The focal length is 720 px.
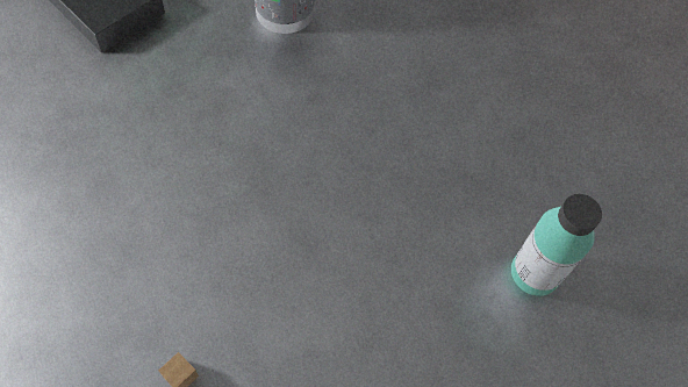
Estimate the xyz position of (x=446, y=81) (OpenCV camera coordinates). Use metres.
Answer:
(0.109, -0.119, 0.759)

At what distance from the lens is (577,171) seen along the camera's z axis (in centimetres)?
71.5

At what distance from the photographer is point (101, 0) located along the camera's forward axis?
2.459 ft

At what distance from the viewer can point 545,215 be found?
1.918 ft

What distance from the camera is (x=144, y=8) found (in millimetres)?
754

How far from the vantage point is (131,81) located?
29.10 inches

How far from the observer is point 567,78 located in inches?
30.26

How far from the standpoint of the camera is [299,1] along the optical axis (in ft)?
2.432

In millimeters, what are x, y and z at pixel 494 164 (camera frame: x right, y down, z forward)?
(150, -29, 714)

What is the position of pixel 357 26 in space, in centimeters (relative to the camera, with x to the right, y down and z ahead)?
(1.5, -18.6, 78.8)

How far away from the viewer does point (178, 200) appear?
0.678 meters

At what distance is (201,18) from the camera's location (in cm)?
78.3
